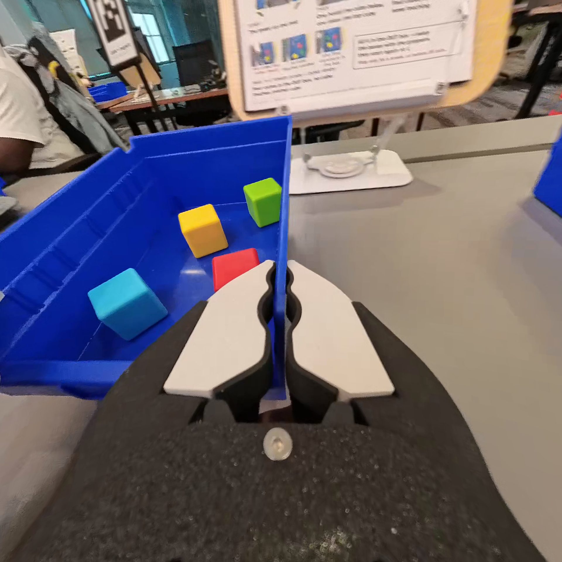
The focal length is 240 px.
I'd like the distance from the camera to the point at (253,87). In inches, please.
~12.6in
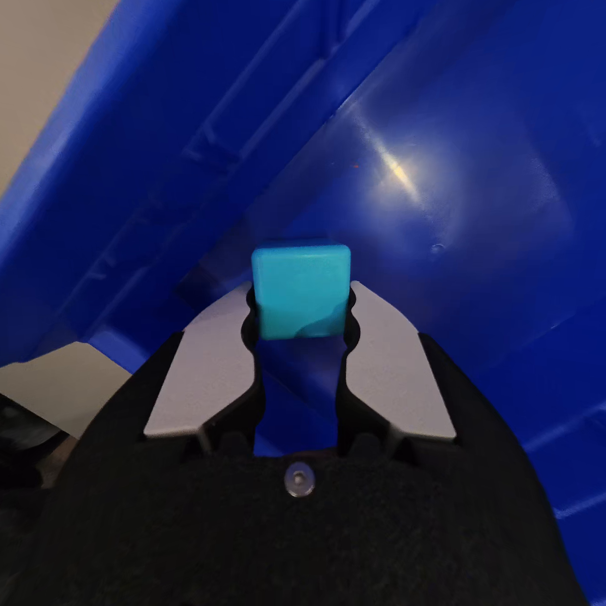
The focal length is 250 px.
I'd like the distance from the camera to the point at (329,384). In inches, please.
~7.1in
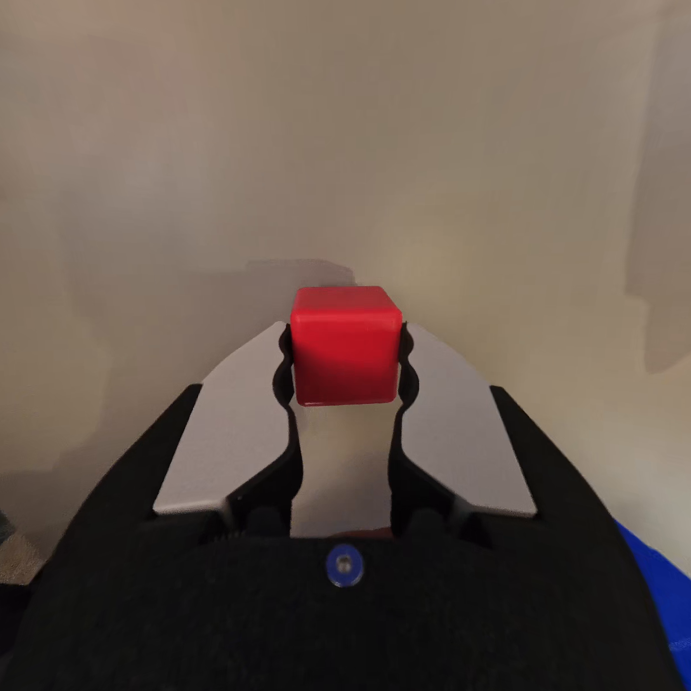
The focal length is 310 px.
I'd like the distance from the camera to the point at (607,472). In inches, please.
~10.5in
